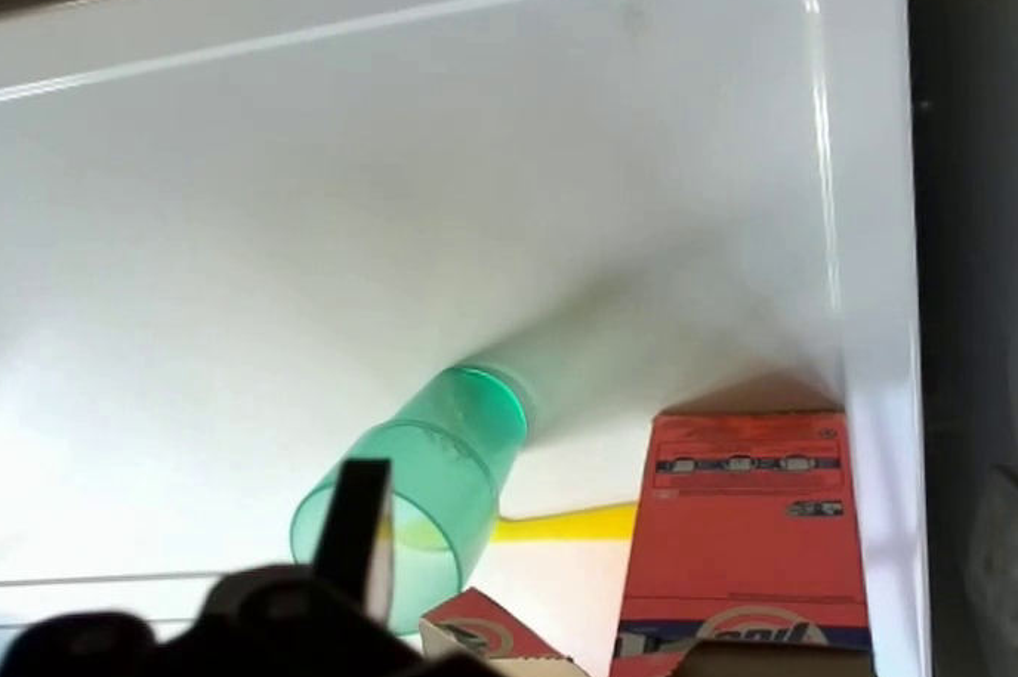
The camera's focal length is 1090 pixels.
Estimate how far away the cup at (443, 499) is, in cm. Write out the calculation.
Actual size ≈ 7.9 cm
Edge pixels: (379, 424), (484, 546)
Size in the image = √((484 − 379)² + (546 − 424)²) = 161 px
Depth = focal length × actual size ÷ size in the image = 1090 × 7.9 ÷ 161 = 53.5 cm
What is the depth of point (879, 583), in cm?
60.9
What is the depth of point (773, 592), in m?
0.460
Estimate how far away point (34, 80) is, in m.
0.566
